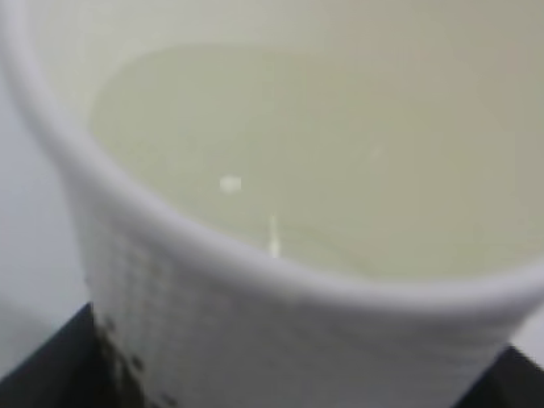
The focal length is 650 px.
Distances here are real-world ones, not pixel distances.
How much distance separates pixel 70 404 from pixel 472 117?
0.078m

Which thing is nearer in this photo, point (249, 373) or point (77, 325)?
point (249, 373)

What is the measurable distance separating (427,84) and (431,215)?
25 millimetres

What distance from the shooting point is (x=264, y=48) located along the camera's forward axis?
0.121 meters

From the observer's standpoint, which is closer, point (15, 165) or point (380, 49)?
point (380, 49)

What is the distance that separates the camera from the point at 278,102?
0.128m

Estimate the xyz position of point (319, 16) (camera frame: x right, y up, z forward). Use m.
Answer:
(0.009, 0.034, 0.116)

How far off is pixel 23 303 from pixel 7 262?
20 millimetres

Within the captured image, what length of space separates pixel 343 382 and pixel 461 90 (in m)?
0.062

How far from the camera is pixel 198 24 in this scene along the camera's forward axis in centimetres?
11.3

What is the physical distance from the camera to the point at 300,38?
120 mm

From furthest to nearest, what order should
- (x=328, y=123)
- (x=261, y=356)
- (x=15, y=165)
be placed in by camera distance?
1. (x=15, y=165)
2. (x=328, y=123)
3. (x=261, y=356)

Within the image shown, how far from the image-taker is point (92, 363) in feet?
0.319

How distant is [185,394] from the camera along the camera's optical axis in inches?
3.11

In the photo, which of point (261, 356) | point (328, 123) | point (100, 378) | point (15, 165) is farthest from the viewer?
point (15, 165)

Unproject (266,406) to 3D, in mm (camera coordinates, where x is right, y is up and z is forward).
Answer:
(-1, -23, 74)

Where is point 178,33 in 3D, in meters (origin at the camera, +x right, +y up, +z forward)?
(-0.016, 0.030, 0.112)

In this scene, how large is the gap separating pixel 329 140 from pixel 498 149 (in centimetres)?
3.6

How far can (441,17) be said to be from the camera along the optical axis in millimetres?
108

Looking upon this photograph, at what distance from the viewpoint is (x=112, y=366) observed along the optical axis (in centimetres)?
10.4

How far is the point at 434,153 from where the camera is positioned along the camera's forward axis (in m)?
0.120

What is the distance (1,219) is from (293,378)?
0.722ft
